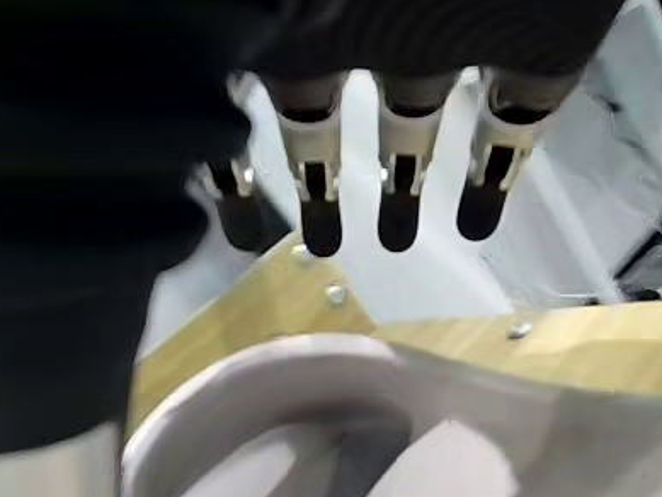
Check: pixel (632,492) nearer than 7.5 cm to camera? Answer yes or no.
No.
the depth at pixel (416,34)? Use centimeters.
7.3 cm.
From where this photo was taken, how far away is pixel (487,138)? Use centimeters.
13.0 cm.
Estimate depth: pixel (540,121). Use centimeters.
11.9 cm.
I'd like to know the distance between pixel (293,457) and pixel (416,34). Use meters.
0.126 m.
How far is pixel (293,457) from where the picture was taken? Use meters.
0.158 m.
